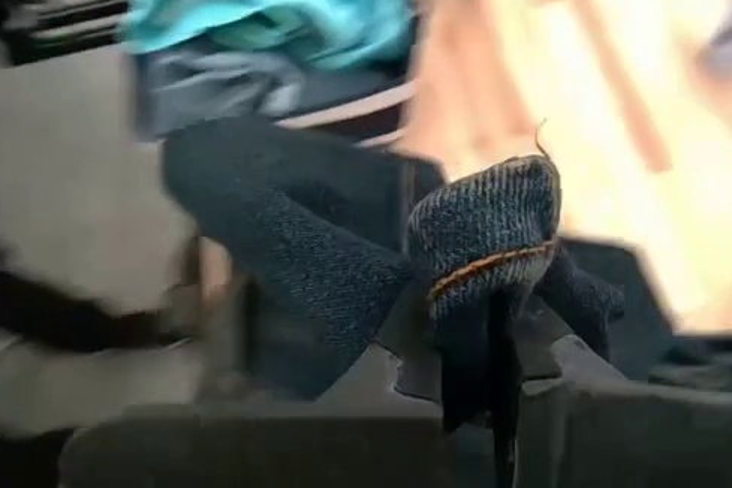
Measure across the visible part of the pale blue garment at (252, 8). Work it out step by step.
Actual size: about 26.4 cm
Edge pixels: (132, 8), (412, 8)
Size in pixels = 412 - 132 = 280 px
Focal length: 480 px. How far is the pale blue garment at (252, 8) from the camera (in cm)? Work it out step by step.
Depth = focal length * actual size / size in pixels = 480 * 26.4 / 280 = 45.3 cm
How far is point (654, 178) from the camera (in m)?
0.535
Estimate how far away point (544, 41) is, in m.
0.630
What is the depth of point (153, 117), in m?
0.475
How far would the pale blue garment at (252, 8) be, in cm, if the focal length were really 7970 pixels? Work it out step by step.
Depth = focal length * actual size / size in pixels = 7970 * 26.4 / 280 = 751.5 cm
